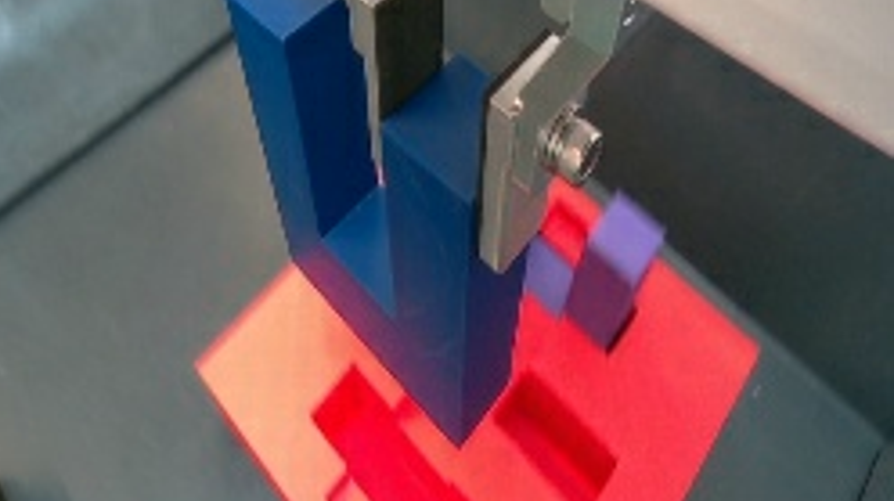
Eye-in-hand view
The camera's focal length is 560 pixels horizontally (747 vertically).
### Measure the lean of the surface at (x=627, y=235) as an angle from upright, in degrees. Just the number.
89

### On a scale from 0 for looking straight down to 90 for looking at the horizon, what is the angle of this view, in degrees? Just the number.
36

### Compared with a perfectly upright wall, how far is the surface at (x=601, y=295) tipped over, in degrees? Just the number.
0

